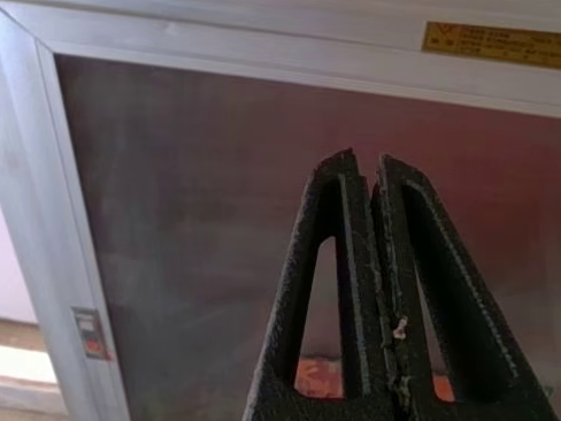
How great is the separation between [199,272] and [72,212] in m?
0.11

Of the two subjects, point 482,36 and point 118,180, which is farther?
point 118,180

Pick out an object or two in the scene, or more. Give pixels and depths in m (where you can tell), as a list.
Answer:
- small yellow label (504, 46): 0.416 m
- smaller dark glass panel (209, 220)

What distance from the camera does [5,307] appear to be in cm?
111.9

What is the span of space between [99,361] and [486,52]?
0.51 m

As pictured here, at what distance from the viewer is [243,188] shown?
21.28 inches

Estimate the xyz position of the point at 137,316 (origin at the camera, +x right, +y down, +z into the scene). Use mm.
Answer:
(-128, 95, 685)

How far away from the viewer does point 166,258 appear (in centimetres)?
61.6

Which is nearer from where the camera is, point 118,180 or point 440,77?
point 440,77

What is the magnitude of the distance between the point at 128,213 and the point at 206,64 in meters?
0.17

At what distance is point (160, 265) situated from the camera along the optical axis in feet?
2.04

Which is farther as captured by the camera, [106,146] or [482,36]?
[106,146]

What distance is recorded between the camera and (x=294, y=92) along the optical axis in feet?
1.54

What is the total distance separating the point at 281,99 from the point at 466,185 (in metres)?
0.14

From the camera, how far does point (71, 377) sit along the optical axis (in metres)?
0.79

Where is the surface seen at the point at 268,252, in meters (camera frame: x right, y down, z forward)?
(-0.008, 0.032, 0.592)

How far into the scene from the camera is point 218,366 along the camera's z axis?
2.396 ft

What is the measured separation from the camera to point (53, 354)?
2.494 feet
